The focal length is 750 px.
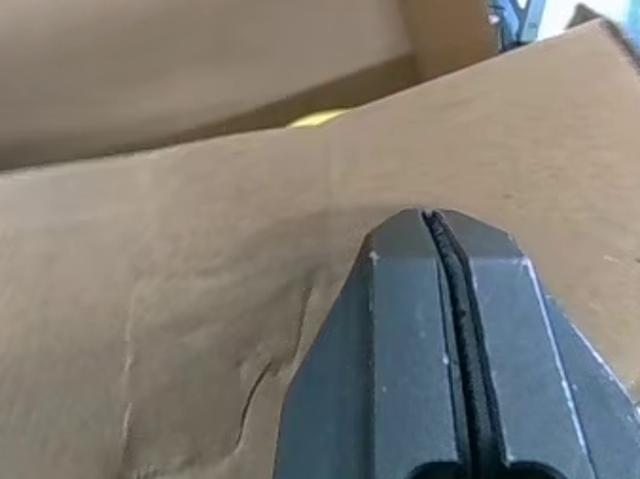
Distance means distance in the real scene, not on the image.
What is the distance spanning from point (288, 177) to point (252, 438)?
38 mm

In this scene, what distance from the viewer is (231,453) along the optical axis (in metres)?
0.09

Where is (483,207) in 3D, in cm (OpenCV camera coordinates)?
(2.6, -0.5, 11.7)

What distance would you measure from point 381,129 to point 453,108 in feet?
0.05

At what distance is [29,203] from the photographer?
10.9cm

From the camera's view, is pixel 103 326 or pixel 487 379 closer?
pixel 487 379

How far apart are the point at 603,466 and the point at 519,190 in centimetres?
6.2

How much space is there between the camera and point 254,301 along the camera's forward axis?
10.6 cm

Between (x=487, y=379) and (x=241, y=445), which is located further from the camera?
(x=241, y=445)

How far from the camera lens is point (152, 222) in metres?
0.11

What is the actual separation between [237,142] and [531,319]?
0.06 metres

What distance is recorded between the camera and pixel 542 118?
0.13 metres

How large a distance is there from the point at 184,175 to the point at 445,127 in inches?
1.75

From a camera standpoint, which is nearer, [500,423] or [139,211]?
[500,423]

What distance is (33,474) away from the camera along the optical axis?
0.09 meters

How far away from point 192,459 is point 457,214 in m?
0.05

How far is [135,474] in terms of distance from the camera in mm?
92

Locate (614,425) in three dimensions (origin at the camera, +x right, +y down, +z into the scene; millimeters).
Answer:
(27, 17, 66)

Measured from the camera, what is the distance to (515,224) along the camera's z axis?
117mm

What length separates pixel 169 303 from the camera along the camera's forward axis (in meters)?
0.10

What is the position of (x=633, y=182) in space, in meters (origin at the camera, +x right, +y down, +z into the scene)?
(0.051, -0.009, 0.118)
